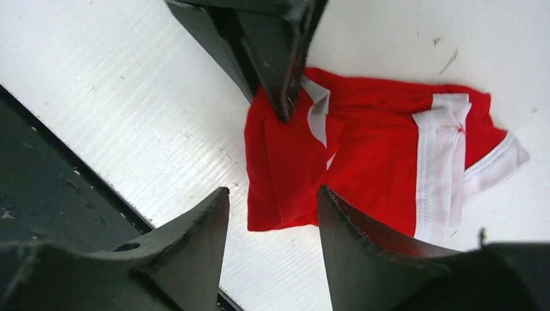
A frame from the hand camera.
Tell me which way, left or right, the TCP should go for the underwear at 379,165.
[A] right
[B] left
[A] right
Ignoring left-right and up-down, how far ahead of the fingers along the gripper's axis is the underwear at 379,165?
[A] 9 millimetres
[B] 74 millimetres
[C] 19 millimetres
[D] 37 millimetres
[D] 37 millimetres
